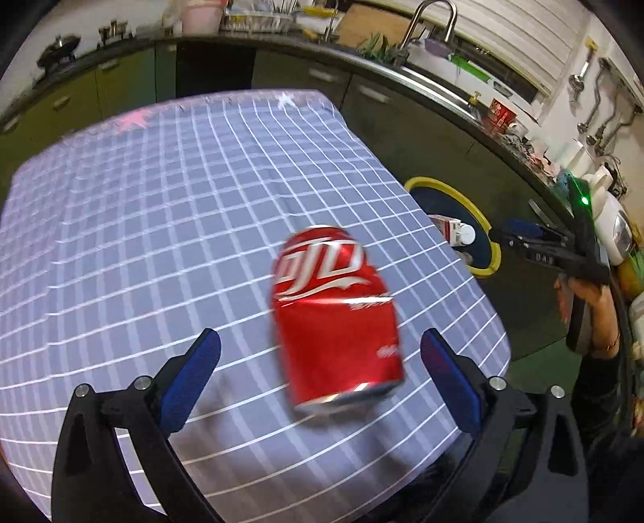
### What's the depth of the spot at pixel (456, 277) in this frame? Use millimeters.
250 mm.

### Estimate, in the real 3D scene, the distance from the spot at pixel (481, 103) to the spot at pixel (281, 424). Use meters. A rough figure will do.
1.29 m.

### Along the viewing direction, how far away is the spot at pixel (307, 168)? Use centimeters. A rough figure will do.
29 cm.

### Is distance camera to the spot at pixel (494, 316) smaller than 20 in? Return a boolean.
True

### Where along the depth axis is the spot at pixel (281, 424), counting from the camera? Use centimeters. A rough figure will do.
14 cm.

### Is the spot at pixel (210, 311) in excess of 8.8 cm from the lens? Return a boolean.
True

